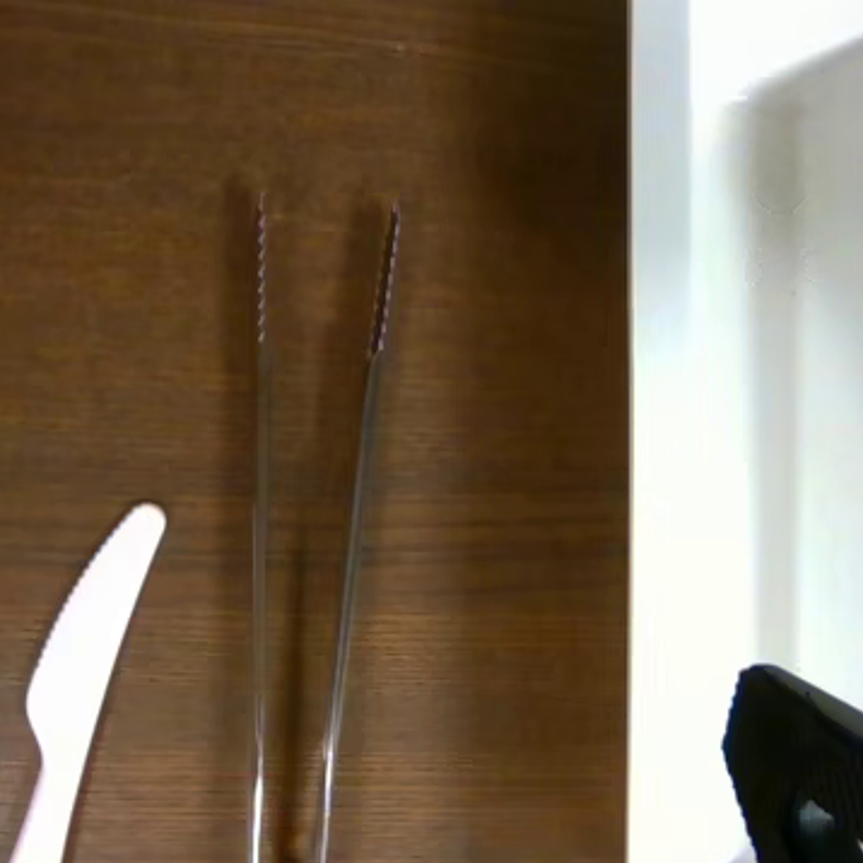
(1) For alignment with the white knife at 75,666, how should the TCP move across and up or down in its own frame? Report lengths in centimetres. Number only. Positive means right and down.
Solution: [-8.7, 9.5]
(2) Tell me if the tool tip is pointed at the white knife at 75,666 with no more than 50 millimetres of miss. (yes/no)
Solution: No
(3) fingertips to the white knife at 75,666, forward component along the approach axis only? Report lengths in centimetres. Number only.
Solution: 11.1
